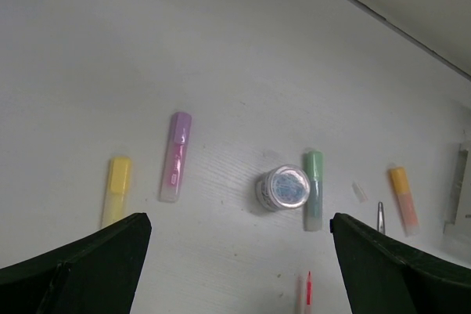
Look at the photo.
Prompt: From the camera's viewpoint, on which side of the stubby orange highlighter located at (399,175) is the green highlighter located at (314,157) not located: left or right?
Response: Right.

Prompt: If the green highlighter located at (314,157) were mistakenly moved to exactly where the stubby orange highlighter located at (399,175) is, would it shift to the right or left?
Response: Right.

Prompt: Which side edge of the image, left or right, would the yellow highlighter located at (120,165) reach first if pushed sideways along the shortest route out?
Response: Left.

